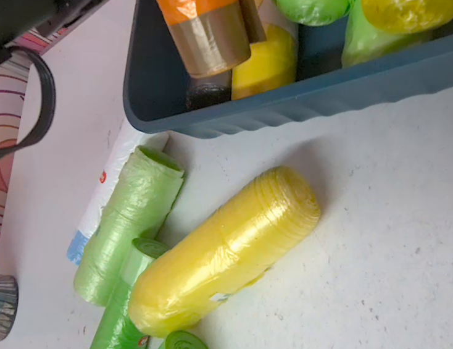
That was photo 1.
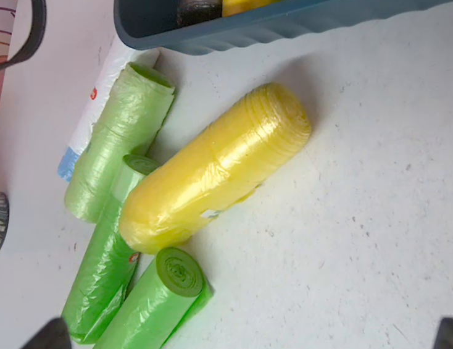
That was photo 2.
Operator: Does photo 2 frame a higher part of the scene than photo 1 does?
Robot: No
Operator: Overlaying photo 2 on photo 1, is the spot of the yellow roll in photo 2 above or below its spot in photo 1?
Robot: Above
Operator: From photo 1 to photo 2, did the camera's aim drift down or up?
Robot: Down
